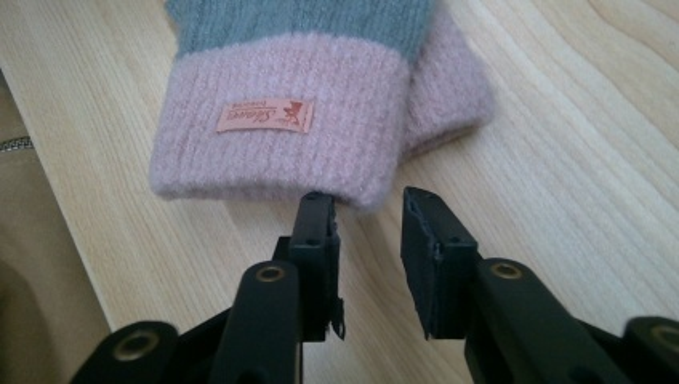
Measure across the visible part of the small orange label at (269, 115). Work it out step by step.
Real size ≈ 3.0 cm
Opposite edges: (222, 114), (311, 116)
Apparent size = sqrt((311 - 222)^2 + (116 - 114)^2) = 89 px
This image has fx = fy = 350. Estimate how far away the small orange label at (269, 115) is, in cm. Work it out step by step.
Depth = focal length * real size / apparent size = 350 * 3.0 / 89 = 11.8 cm
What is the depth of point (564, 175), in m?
0.124
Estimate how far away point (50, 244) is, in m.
0.156
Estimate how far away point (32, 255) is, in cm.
15.6
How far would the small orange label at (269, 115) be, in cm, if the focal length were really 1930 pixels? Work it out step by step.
Depth = focal length * real size / apparent size = 1930 * 3.0 / 89 = 65.1 cm
